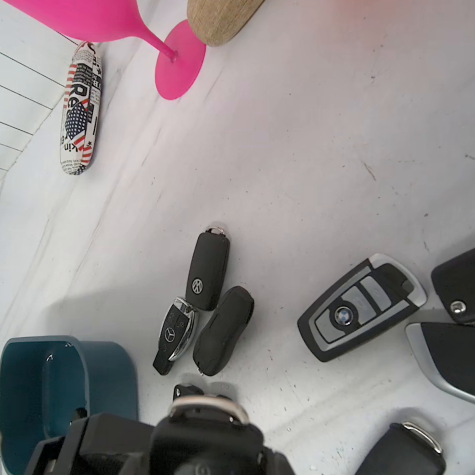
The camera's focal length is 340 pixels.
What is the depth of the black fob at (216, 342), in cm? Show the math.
Actual size ≈ 7.9 cm
Opposite edges: (201, 372), (244, 288)
Apparent size = √((244 − 201)² + (372 − 288)²) = 94 px
Distance from the camera = focal length × actual size / apparent size = 340 × 7.9 / 94 = 28.6 cm
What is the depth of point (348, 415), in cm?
22.5
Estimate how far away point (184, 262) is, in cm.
33.8
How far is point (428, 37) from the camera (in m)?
0.206
